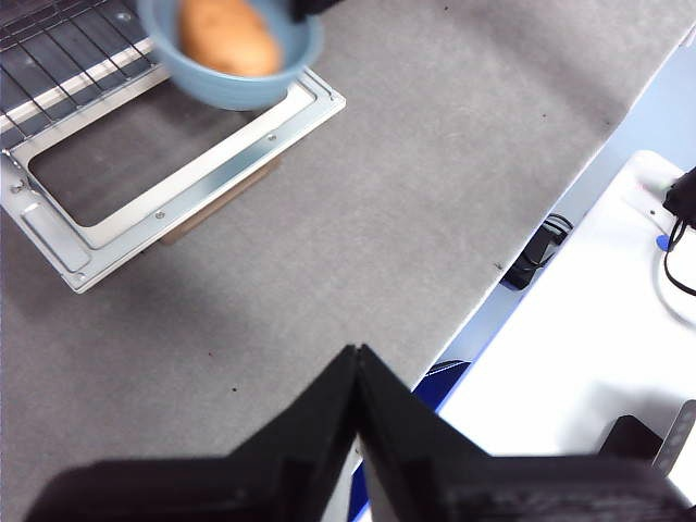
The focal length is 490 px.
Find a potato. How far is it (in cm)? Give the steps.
Position in the image: (228, 36)
Edge pixels: (179, 38), (273, 38)
Span in pixels = 273 - 179 = 94 px
Actual span ≈ 6.5 cm
Depth = focal length × actual span / span in pixels = 490 × 6.5 / 94 = 33.9 cm
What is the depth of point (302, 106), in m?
0.473
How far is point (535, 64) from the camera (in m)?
0.605
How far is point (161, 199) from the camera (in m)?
0.413
